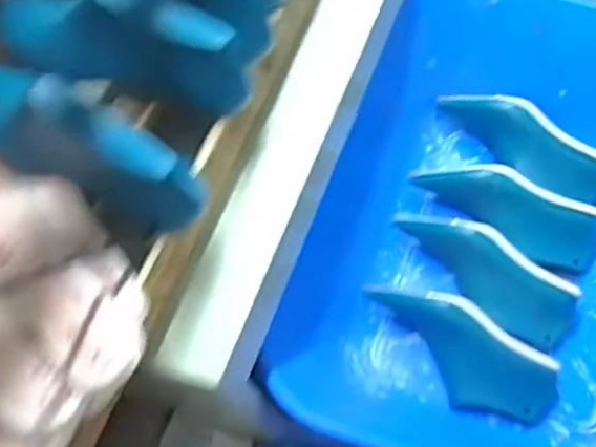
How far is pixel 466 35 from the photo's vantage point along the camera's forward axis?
831 millimetres

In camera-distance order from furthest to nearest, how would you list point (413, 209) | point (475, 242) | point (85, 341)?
point (413, 209), point (475, 242), point (85, 341)

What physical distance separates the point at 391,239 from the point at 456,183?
11.2 centimetres

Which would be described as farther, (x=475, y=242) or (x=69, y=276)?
(x=475, y=242)

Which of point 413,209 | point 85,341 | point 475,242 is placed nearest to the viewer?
point 85,341

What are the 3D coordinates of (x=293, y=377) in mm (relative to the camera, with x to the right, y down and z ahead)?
(-3, 173, 681)

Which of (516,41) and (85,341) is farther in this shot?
(516,41)

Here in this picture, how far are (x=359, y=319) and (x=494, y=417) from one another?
0.665 feet

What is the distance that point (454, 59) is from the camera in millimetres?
845

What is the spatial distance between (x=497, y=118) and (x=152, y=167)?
1.769 feet

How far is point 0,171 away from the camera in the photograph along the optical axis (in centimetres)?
52.0

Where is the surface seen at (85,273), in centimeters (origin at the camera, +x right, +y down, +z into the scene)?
(-13.8, 3.7, 44.4)

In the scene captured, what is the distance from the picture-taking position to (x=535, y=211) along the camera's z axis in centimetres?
74.8

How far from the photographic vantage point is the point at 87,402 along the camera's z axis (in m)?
0.403

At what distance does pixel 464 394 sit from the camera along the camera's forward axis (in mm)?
691

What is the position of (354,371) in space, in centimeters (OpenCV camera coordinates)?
(7.0, 18.0, 72.4)

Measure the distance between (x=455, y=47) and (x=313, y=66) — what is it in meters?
0.210

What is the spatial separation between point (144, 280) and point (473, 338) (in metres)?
0.390

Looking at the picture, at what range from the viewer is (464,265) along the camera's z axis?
2.391 ft

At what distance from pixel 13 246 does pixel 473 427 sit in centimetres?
49.3

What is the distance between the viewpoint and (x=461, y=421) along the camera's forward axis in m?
0.673

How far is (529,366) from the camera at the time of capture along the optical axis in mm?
650
